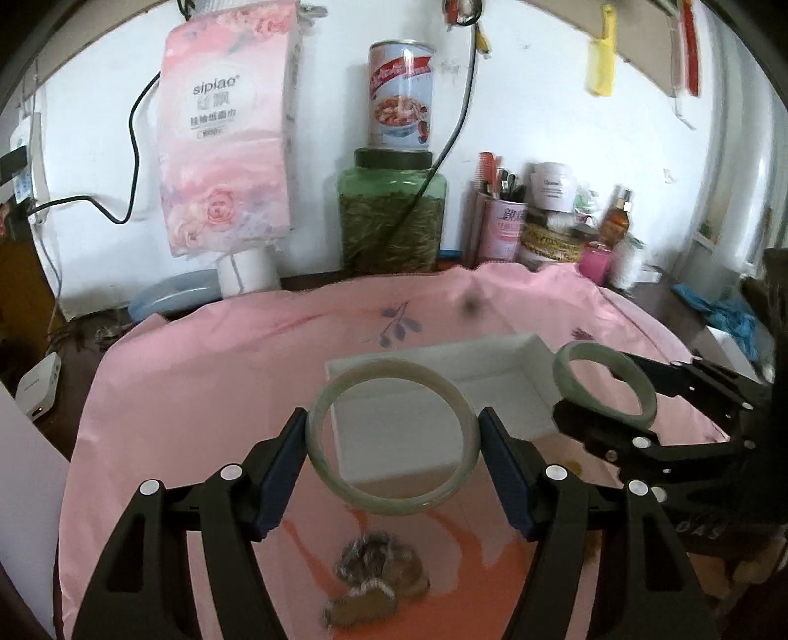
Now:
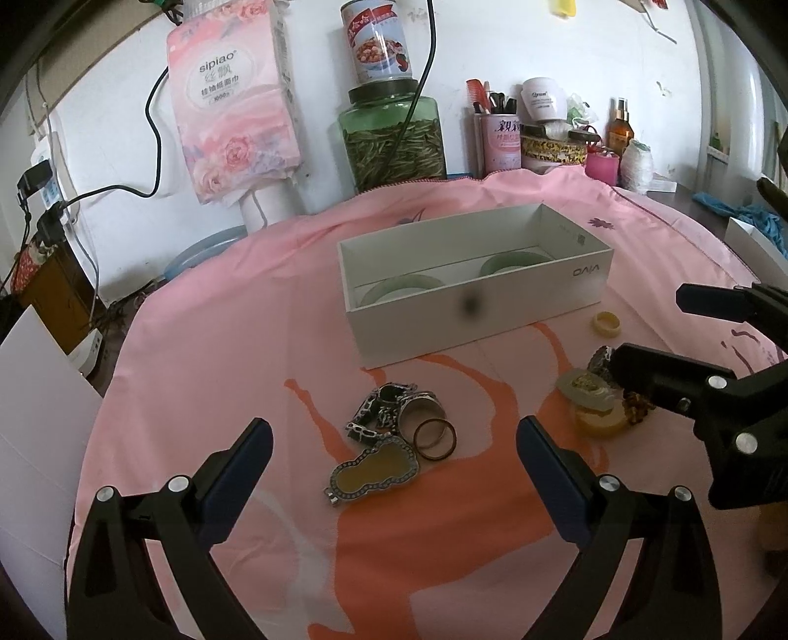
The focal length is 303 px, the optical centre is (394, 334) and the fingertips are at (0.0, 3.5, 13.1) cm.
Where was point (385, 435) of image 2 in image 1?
[370, 579]
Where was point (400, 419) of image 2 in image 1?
[384, 571]
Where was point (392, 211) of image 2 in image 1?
[378, 306]
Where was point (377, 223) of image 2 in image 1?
[360, 316]
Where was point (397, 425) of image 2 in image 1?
[381, 574]
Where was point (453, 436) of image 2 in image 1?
[427, 583]
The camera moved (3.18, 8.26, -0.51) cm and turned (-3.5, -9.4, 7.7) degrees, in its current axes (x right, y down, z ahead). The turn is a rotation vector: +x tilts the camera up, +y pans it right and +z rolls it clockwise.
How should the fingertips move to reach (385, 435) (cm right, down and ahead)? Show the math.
Match in image 1: (370, 579)
Lens distortion: too large to triangulate
Depth by eye ≈ 14.5 cm
Right of the camera ≈ -0.5 cm
Down from the camera ≈ 5.0 cm
From the fingertips = (right, down, depth) - fingertips = (-0.5, 5.0, 14.5) - (0.0, 3.5, 13.1) = (-0.5, 1.5, 1.4) cm
Would closing now pinch that exact spot? no
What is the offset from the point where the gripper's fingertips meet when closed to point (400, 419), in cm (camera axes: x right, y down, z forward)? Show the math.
Match in image 1: (384, 571)
Lens distortion: too large to triangulate
Depth by eye ≈ 14.8 cm
Right of the camera = (x - centre x) × depth / focal length = (400 - 394) × 14.8 / 303 = 0.3 cm
Down from the camera = (y - centre y) × depth / focal length = (419 - 334) × 14.8 / 303 = 4.2 cm
From the fingertips = (right, down, depth) - fingertips = (0.3, 4.2, 14.8) - (0.0, 3.5, 13.1) = (0.3, 0.7, 1.7) cm
Would closing now pinch that exact spot? maybe
